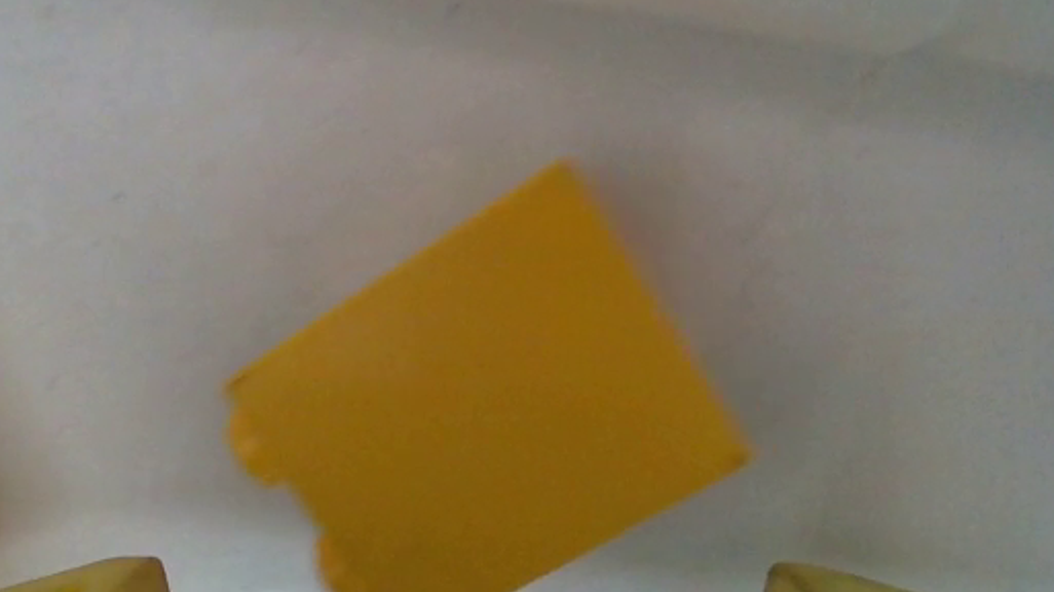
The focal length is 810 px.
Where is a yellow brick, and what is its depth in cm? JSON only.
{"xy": [492, 397], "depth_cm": 7.2}
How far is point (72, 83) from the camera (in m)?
0.10
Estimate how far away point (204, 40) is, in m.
0.10
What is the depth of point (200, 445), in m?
0.11
